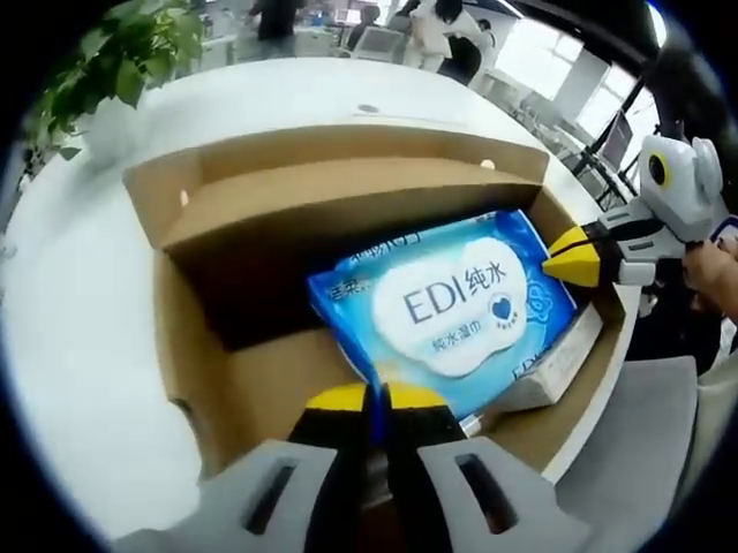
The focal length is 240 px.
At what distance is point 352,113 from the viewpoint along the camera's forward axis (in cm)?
34.4

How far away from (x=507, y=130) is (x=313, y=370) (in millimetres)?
767

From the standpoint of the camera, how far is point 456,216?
0.160 m

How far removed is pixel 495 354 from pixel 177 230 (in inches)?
7.12

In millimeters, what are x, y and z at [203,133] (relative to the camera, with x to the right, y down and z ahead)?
(-262, -214, 249)

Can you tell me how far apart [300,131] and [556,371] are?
11.45 inches

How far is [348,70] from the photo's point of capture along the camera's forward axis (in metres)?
0.522

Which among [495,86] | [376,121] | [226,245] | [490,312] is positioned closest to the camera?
[226,245]

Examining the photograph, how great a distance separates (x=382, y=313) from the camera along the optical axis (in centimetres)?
12.4

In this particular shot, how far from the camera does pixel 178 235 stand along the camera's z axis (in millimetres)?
76

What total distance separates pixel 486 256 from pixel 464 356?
68 millimetres

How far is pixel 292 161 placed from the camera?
215 mm

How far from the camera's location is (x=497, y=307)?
0.139m

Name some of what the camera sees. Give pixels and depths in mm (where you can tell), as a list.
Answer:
- cardboard shoe box (196,288): 96 mm
- round white worktop (81,346)

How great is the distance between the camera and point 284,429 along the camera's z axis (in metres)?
0.120

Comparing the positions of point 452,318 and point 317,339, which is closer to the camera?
point 452,318

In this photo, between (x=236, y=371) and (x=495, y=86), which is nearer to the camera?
(x=236, y=371)

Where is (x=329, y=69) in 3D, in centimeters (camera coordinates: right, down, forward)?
(-13.9, -58.9, 50.4)
